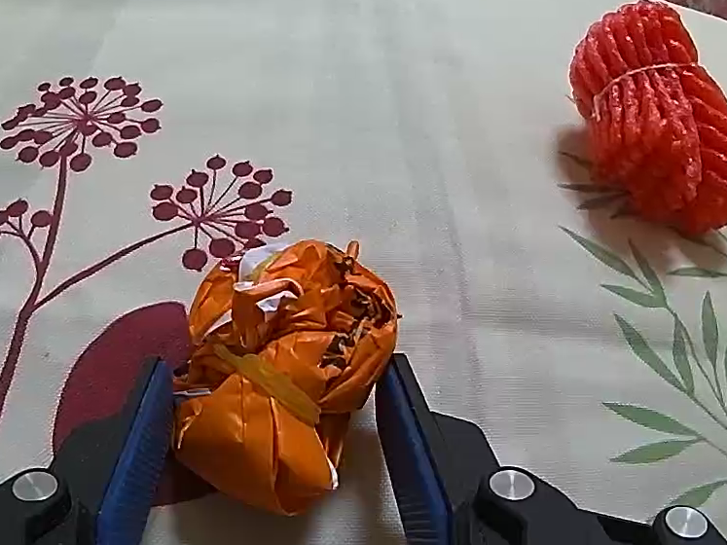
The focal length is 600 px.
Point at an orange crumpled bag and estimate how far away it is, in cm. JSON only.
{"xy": [285, 369], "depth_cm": 10.4}
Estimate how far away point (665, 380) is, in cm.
13.8
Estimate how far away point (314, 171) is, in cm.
18.7
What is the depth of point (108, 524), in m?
0.072
